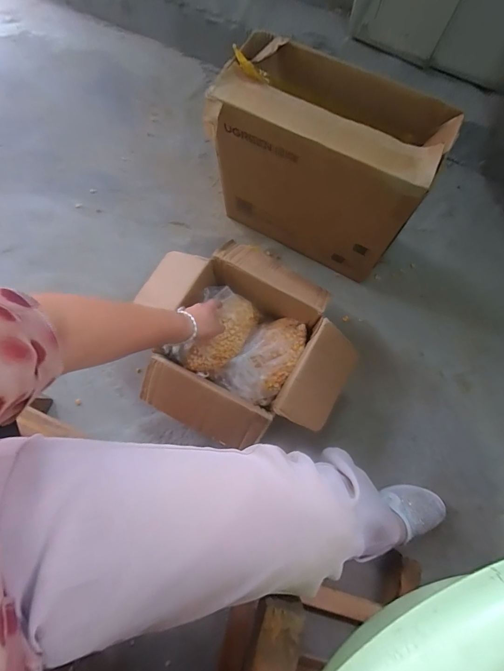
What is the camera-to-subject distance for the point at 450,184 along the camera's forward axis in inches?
34.36

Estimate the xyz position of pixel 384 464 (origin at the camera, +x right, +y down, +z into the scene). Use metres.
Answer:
(0.278, 0.272, 0.714)

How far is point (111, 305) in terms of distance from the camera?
384mm

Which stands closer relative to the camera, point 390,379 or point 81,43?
point 390,379

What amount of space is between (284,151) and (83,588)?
60.9 centimetres

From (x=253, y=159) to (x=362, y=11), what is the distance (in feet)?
1.452

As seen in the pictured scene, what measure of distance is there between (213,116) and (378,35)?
50.3 cm

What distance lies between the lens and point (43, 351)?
0.893 ft

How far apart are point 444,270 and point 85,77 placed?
3.691ft

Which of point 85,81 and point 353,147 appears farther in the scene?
point 85,81

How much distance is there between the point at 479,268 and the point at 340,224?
17.08 inches

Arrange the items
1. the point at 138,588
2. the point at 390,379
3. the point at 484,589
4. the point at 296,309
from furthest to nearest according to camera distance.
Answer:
the point at 390,379, the point at 296,309, the point at 138,588, the point at 484,589

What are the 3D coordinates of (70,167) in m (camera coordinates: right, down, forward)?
(-0.474, -0.439, 0.884)

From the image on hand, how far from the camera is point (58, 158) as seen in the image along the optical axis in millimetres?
894

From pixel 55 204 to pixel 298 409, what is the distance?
0.789m

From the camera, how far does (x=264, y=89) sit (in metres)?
0.547

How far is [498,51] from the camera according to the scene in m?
0.679

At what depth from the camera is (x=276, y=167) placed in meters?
0.610

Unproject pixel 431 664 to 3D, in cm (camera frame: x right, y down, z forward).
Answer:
(7.8, 14.3, 14.7)

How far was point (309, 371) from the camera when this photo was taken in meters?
0.608

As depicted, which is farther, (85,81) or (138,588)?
(85,81)

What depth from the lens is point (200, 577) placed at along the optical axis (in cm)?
26.8

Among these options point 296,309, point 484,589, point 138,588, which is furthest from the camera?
point 296,309
